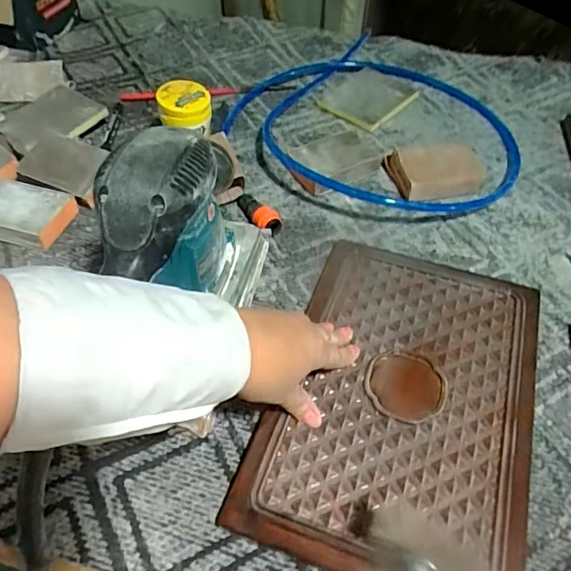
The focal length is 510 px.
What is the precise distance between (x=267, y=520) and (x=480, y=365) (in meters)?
0.226

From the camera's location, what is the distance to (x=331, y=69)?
79.7 centimetres

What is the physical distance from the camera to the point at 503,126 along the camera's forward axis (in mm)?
723

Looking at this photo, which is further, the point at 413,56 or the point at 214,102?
the point at 413,56

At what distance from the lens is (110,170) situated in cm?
34.7

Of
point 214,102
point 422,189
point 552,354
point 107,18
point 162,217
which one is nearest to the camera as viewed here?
point 162,217

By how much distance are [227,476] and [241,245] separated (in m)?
0.207

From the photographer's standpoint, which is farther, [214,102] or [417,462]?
[214,102]

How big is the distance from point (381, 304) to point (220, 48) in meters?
0.608

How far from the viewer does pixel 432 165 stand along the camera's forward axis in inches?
23.33

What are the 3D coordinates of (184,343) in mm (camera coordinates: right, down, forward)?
(-54, 31, 269)

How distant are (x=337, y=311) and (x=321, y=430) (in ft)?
0.394

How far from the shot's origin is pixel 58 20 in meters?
0.938

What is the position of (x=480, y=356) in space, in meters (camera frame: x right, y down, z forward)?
(0.176, 0.064, 0.455)

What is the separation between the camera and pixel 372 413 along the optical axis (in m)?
0.419

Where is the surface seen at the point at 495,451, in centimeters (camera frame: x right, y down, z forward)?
(16.5, 13.1, 39.8)

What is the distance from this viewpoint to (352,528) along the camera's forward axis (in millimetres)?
361

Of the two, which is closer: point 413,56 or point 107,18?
point 413,56

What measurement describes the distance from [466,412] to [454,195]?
0.290 m

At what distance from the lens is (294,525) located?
36.2cm

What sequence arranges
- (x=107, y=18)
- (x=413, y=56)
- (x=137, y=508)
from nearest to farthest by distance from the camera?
(x=137, y=508) → (x=413, y=56) → (x=107, y=18)

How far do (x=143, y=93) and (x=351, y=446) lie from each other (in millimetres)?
609

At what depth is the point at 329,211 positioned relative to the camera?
59.8 cm
